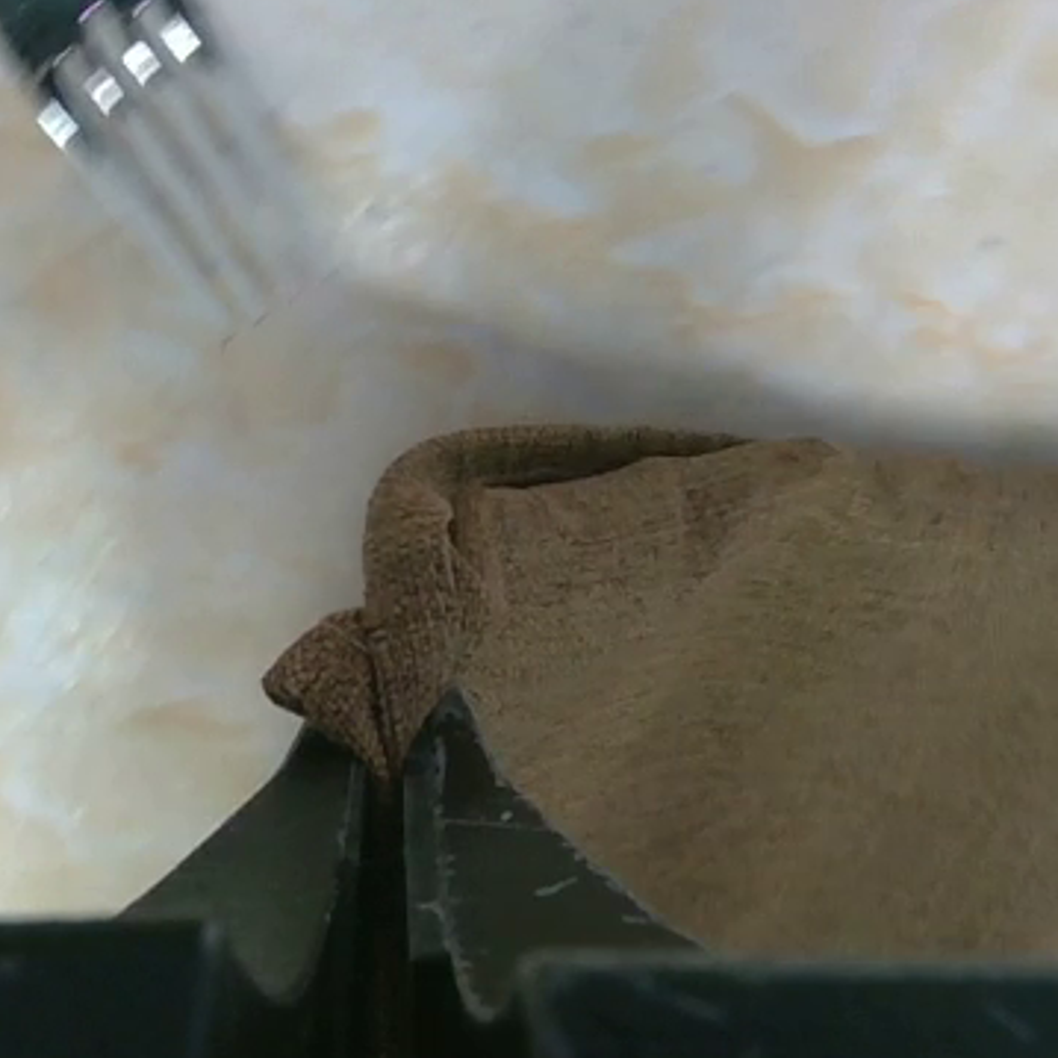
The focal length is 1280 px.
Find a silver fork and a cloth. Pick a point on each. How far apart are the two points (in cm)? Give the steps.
Silver fork: at (151, 110), depth ≈ 15.9 cm
Cloth: at (838, 670), depth ≈ 22.7 cm
Gap in the image plane ≈ 13.4 cm
Depth gap = 22.7 − 15.9 = 6.8 cm
Straight-line distance = √(gap in the image plane² + depth gap²) = √(13.4² + 6.8²) = 15.0 cm
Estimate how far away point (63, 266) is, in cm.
16.5
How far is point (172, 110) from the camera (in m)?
0.16
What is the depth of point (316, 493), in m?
0.19
